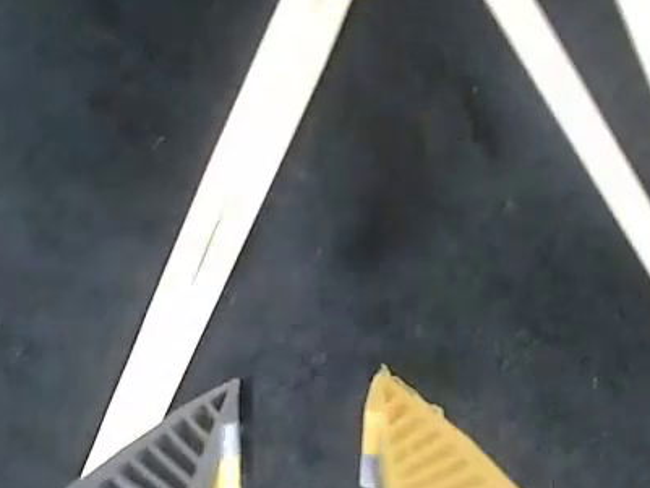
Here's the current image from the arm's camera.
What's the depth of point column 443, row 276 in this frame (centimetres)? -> I'd say 14.8 centimetres.
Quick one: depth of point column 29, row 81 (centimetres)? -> Its depth is about 13.5 centimetres.
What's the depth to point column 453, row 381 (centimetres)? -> Looks like 15.6 centimetres.
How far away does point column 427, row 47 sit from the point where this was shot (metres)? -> About 0.133 metres.
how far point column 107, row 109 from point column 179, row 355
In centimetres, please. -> Close to 5.3 centimetres.
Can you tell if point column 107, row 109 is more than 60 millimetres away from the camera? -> yep
